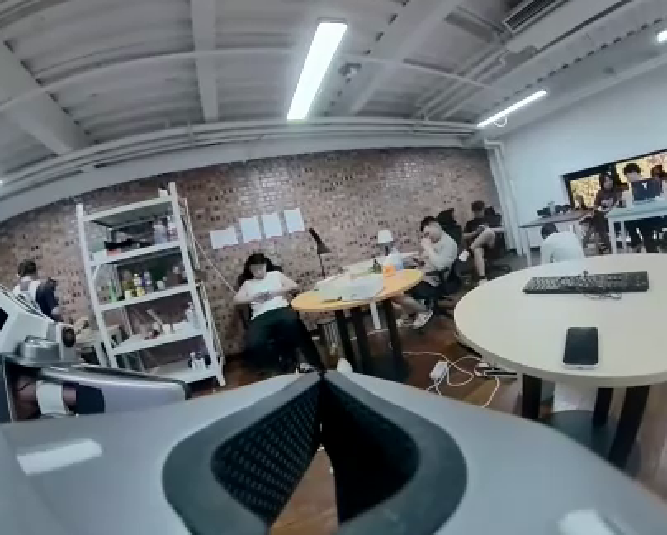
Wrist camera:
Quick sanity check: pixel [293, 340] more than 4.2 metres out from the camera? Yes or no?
No.
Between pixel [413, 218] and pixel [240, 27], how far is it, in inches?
119.1 inches
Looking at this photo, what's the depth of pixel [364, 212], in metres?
It's about 3.183 metres away.
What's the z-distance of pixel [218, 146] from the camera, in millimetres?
It's roughly 2484 millimetres from the lens.
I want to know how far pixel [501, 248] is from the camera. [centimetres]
That's 321.8 centimetres.
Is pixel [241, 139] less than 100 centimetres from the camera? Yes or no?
No.
